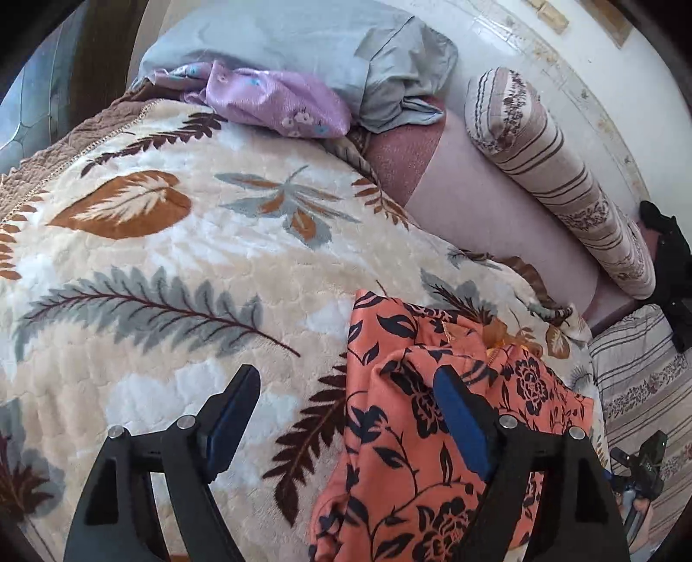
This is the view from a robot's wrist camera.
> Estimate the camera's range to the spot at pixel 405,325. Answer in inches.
Along the camera's viewing axis, the spot at pixel 405,325 is 9.1 in out.
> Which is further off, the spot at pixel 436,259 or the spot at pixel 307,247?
Between the spot at pixel 436,259 and the spot at pixel 307,247, the object deeper in the scene is the spot at pixel 436,259.
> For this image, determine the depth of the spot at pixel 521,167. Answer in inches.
The camera depth at the spot at pixel 521,167 is 13.2 in.
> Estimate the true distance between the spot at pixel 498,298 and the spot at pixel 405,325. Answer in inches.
From the spot at pixel 498,298 to the spot at pixel 405,325 it is 10.9 in.
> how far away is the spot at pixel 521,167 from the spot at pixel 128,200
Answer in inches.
Measured in 3D, the distance from the spot at pixel 128,200 to the spot at pixel 521,167 is 21.9 in.
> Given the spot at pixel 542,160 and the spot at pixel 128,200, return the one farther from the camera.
Between the spot at pixel 542,160 and the spot at pixel 128,200, the object deeper in the scene is the spot at pixel 542,160.
